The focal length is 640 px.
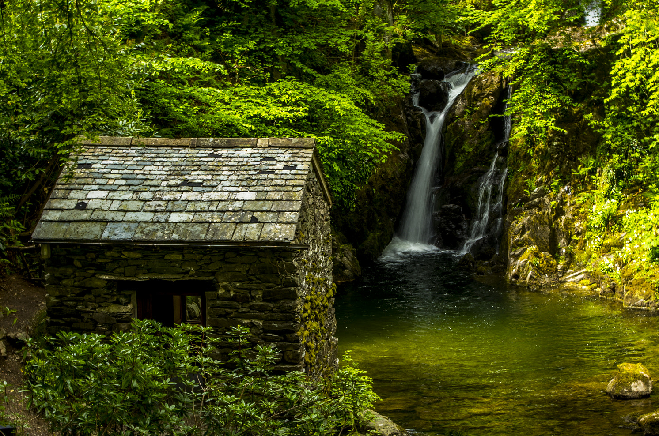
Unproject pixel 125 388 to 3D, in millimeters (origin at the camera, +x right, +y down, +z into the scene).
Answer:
(-1586, 1326, 4963)

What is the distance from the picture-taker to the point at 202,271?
861 cm

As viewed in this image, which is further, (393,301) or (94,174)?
(393,301)

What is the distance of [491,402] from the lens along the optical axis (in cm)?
1062

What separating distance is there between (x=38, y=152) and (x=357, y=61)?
1221cm

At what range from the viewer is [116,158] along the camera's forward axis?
389 inches

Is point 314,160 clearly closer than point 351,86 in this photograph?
Yes

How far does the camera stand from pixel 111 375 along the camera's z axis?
4.97m

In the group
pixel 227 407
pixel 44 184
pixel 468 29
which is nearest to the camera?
pixel 227 407

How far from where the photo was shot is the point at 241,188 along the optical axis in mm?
8973

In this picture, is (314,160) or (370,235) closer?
(314,160)

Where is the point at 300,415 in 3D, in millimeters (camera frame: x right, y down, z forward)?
(-258, 1740, 5614)

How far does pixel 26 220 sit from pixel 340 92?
912 centimetres

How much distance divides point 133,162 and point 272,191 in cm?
245

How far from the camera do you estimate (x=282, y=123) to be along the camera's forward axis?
52.2 feet

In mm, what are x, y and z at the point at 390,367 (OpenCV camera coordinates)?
(1230, 3023, 12832)

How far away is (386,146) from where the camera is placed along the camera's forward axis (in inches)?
696

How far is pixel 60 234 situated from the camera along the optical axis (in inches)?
337

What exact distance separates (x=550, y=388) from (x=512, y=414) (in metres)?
1.43

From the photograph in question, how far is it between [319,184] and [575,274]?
11.7 meters

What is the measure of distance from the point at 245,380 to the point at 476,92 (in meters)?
20.3

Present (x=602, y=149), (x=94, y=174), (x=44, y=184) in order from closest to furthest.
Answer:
(x=94, y=174), (x=44, y=184), (x=602, y=149)

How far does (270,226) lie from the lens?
27.3 ft
